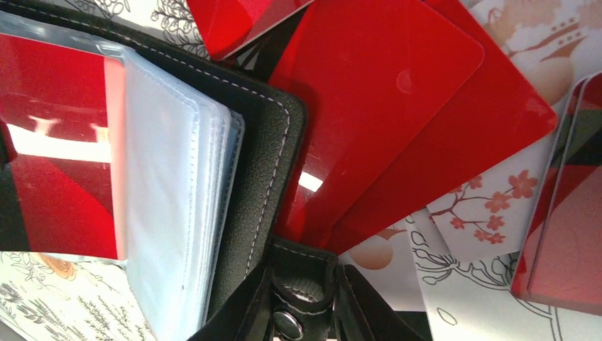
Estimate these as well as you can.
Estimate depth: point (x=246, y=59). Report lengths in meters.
I'd say 0.078 m.
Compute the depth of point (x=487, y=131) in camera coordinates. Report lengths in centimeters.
Point (x=487, y=131) sits about 6.5 cm away.
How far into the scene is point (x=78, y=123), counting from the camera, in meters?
About 0.099 m from the camera.
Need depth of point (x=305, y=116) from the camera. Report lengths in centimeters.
Point (x=305, y=116) sits about 7.4 cm away.
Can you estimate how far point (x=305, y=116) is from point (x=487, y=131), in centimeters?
I get 4.0 cm.
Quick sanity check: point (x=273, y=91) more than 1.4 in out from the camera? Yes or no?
yes
